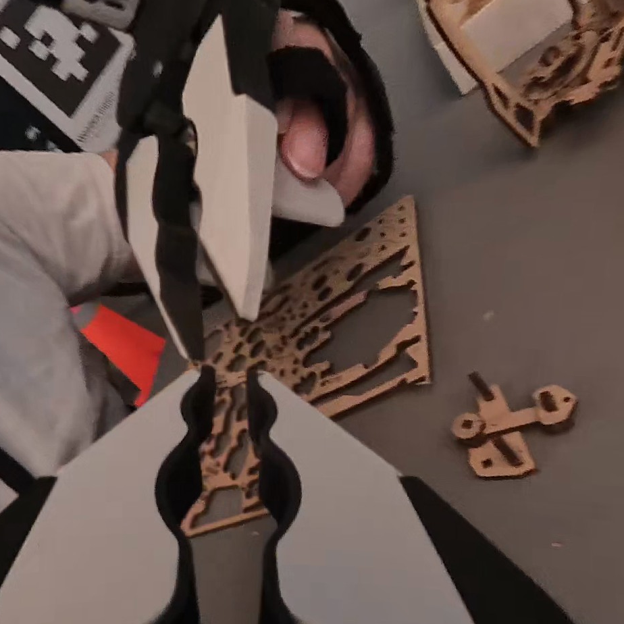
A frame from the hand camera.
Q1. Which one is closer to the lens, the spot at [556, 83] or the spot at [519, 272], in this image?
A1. the spot at [519, 272]

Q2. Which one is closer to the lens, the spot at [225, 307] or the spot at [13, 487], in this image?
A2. the spot at [13, 487]

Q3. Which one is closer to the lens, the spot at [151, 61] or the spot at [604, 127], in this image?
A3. the spot at [151, 61]

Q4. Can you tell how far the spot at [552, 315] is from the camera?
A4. 213 mm

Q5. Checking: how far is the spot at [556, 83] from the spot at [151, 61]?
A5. 173 mm

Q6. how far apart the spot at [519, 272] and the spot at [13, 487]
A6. 310 mm

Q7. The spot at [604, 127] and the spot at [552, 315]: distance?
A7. 95 mm

